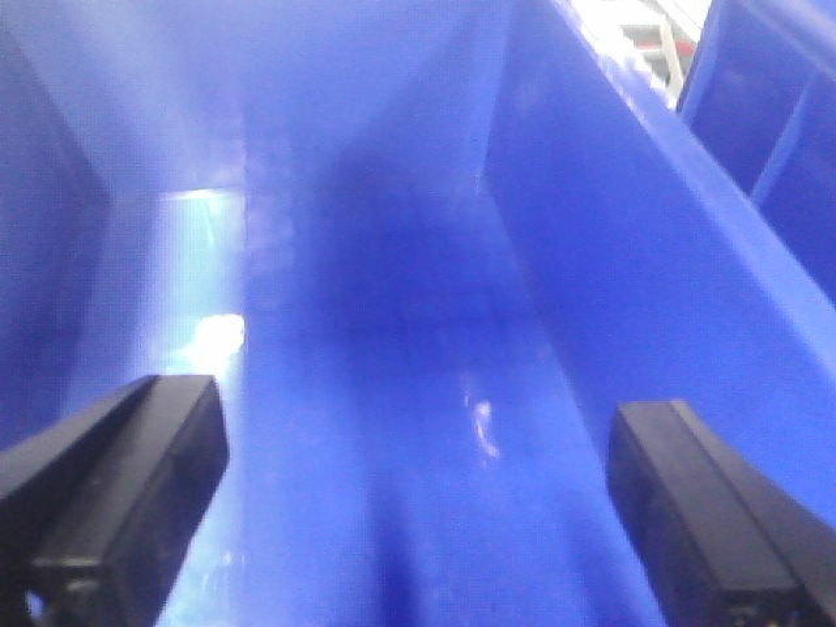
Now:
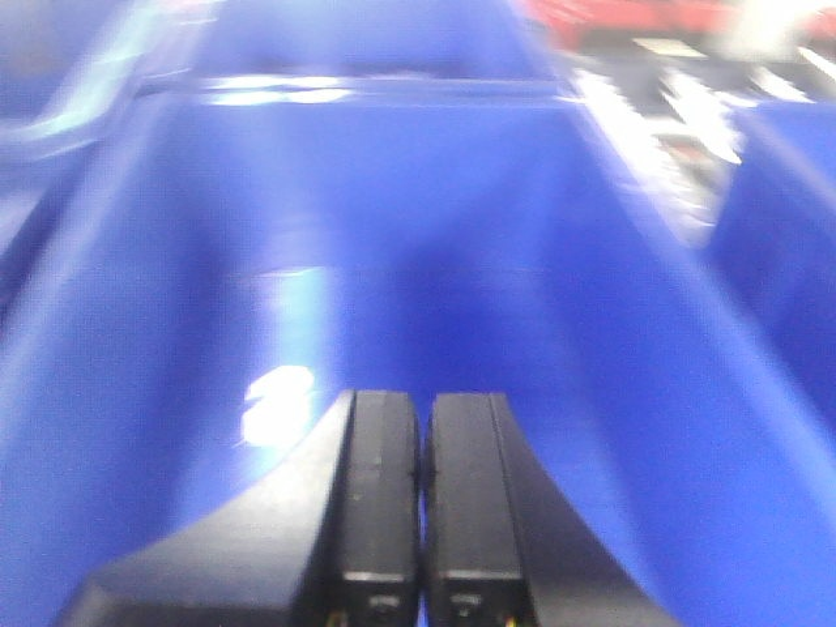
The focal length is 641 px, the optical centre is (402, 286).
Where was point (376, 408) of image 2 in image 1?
moved
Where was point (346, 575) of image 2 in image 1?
moved
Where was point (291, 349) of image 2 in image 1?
[189, 293]
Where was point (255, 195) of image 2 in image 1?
[121, 102]
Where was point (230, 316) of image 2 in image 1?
[111, 259]
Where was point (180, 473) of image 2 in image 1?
hidden
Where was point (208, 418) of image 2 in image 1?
[82, 390]
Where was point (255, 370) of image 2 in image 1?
[143, 323]
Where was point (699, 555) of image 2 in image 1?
hidden
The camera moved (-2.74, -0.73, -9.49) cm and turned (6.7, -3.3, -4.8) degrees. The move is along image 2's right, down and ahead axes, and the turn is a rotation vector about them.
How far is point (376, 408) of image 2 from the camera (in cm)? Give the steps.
In image 1: it moved, so can't triangulate
Depth by eye ≈ 11.5 cm
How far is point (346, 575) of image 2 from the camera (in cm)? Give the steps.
In image 1: it moved, so can't triangulate
Depth by eye ≈ 8.0 cm
